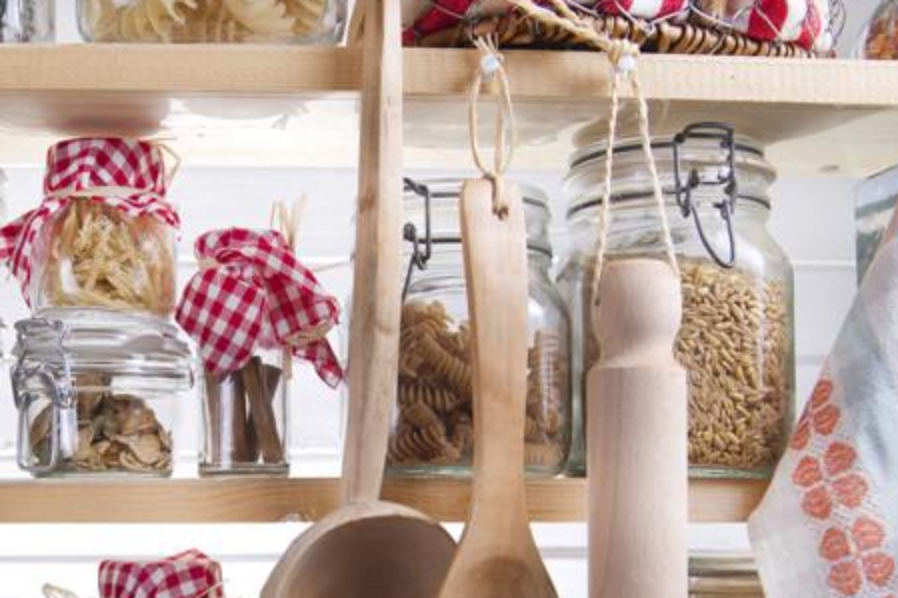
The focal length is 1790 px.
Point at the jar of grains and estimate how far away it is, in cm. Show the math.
Pixel: (709, 285)
Endpoints: (653, 145), (769, 473)
Span in the image = √((769 − 653)² + (473 − 145)²) = 348 px
Actual span ≈ 18.8 cm
Distance from the camera = focal length × actual span / span in the image = 1790 × 18.8 / 348 = 96.7 cm
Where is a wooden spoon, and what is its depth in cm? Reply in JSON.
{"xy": [497, 547], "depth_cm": 90.4}
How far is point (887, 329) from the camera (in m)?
0.924
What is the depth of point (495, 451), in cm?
90.1
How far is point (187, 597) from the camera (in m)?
0.980
